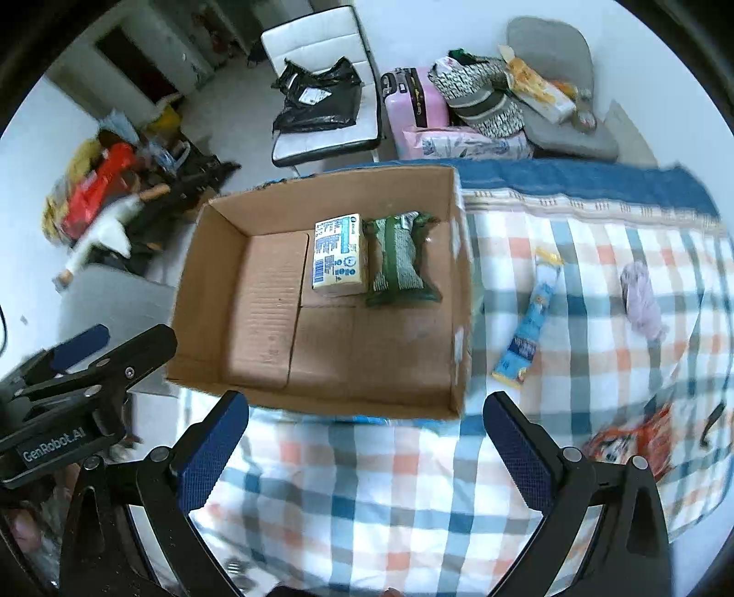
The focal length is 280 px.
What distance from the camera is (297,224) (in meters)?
0.385

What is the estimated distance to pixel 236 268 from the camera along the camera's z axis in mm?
408

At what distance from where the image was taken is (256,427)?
1.050 ft

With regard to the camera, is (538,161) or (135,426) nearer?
(538,161)

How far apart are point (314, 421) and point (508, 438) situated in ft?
0.868

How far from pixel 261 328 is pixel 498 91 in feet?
3.495

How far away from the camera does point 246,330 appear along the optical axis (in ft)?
1.235

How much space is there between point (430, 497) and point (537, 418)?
0.492 feet

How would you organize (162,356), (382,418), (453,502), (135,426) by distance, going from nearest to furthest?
(162,356), (382,418), (453,502), (135,426)

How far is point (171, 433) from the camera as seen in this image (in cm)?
121.8

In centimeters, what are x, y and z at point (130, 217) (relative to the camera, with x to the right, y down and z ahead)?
(-122.9, -49.2, 104.6)

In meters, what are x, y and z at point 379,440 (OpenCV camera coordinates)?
(0.017, 0.141, 0.287)

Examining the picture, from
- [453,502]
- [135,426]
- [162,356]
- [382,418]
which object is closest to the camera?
[162,356]

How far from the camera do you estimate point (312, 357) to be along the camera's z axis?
0.344 metres

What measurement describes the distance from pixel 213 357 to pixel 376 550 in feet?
1.115

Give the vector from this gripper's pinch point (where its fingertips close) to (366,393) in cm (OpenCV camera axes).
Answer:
(0.2, 5.8, 18.6)

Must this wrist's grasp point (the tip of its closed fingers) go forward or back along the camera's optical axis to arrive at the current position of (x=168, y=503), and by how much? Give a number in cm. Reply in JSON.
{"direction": "back", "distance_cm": 8.3}

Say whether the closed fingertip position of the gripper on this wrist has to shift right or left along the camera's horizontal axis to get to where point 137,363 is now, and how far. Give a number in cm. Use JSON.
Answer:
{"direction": "left", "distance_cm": 10.1}

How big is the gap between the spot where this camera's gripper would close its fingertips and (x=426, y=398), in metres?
0.191

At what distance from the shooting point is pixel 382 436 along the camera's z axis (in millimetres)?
287

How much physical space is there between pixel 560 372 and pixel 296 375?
0.322 meters

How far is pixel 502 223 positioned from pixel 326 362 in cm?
28.8

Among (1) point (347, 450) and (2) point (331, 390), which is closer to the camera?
(1) point (347, 450)

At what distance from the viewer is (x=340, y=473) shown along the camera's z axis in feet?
0.957

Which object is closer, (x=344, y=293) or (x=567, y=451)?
(x=567, y=451)

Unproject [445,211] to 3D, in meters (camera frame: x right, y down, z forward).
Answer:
(0.102, -0.126, 0.328)

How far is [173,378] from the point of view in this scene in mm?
285
